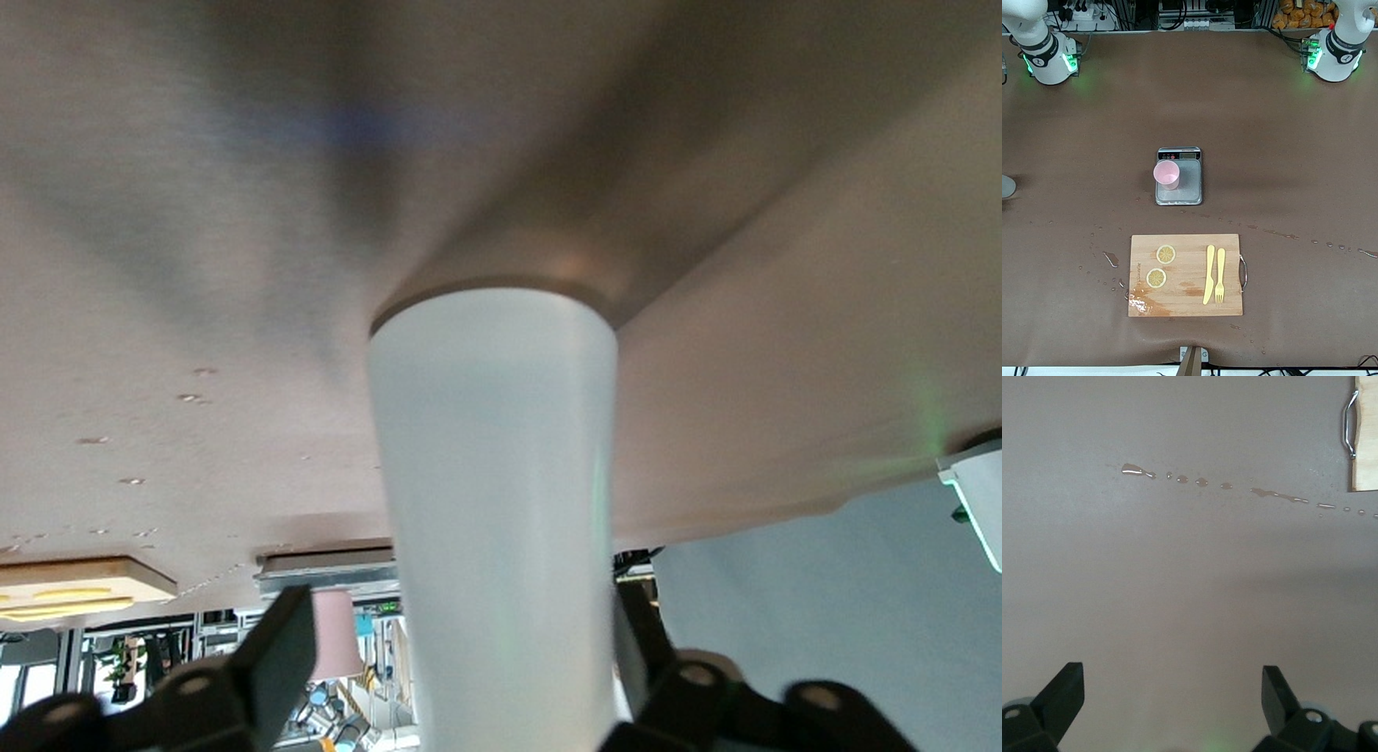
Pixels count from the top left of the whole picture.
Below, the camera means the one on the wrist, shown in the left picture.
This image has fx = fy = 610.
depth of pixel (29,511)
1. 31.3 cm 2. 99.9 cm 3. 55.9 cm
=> 1. 31.3 cm
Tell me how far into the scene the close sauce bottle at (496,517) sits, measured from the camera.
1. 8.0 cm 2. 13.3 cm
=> 2. 13.3 cm
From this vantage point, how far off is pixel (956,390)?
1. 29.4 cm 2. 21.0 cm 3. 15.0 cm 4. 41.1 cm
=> 1. 29.4 cm
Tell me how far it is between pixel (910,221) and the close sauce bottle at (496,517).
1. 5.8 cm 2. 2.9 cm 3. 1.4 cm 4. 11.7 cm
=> 4. 11.7 cm
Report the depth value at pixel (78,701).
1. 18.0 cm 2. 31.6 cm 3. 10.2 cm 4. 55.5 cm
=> 3. 10.2 cm
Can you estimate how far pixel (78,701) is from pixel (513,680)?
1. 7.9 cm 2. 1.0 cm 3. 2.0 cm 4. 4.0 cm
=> 1. 7.9 cm
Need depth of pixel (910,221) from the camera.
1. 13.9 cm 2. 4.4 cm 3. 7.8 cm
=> 1. 13.9 cm
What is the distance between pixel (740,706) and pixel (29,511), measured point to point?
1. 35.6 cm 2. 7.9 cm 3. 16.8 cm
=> 1. 35.6 cm
